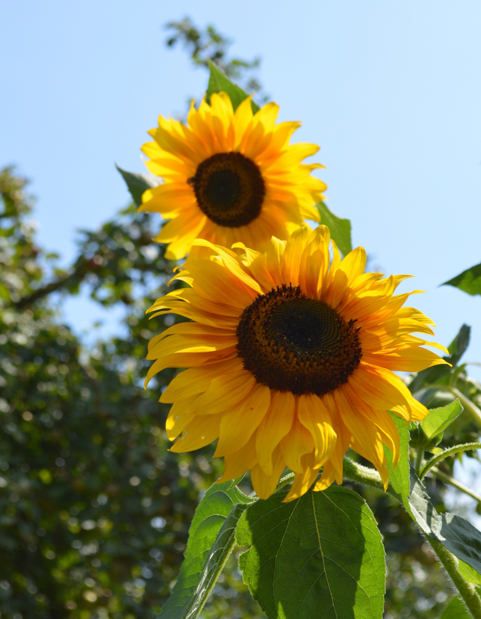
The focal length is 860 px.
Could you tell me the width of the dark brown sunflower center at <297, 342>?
approximately 8.1 centimetres
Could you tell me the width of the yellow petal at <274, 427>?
approximately 1.7 centimetres
